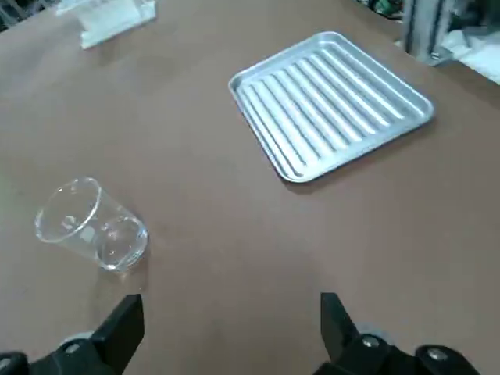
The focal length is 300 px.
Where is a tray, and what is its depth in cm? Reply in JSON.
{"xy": [320, 105], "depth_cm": 41.5}
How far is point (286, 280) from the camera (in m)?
0.301
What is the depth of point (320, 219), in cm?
32.5
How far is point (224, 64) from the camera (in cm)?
54.8
